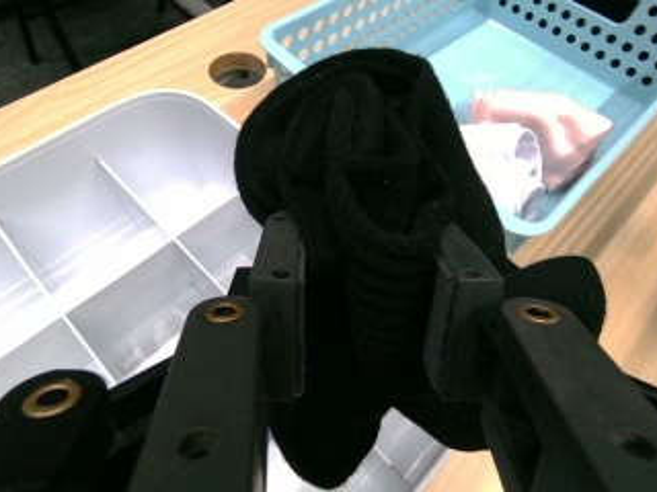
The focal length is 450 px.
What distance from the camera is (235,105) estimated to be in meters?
0.363

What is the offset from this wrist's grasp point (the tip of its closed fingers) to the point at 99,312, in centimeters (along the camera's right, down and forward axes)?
(-12.5, 3.2, 11.1)

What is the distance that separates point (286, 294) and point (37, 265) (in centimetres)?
24.0

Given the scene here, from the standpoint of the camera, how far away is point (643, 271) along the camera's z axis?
12.15 inches

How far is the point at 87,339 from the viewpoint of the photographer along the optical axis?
21.6 centimetres

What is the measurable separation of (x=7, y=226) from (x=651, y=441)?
282 mm

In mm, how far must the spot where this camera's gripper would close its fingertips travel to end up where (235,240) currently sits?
179

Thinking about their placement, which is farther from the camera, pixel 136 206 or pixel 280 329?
pixel 136 206

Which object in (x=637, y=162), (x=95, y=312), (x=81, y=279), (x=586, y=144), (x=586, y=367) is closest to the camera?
(x=586, y=367)

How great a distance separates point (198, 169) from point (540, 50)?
0.351 m

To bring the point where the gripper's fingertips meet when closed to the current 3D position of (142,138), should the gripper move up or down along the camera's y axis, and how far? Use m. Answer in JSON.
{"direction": "up", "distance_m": 0.067}

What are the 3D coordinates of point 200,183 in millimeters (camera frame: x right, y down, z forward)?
(-89, -43, 309)

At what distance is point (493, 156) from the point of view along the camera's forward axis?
268mm

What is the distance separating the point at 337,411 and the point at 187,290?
197 millimetres

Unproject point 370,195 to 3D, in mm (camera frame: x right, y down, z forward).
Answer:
(8, -10, 88)

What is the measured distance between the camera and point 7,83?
120.5cm

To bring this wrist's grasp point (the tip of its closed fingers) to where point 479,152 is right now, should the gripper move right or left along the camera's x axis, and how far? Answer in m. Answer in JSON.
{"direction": "right", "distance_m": 0.083}

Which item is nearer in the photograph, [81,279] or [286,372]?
[286,372]

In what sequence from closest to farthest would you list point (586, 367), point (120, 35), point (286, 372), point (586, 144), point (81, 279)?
point (586, 367) < point (286, 372) < point (81, 279) < point (586, 144) < point (120, 35)

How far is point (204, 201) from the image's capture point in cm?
31.2

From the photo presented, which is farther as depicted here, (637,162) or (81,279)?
(637,162)

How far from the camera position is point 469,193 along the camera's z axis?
100 mm

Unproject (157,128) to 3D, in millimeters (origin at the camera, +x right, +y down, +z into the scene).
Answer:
(-103, -71, 265)

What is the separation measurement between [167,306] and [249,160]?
0.189 meters

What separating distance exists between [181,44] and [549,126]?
31.5 centimetres

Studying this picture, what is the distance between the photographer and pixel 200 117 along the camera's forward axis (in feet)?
0.842

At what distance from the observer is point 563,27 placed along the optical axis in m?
0.408
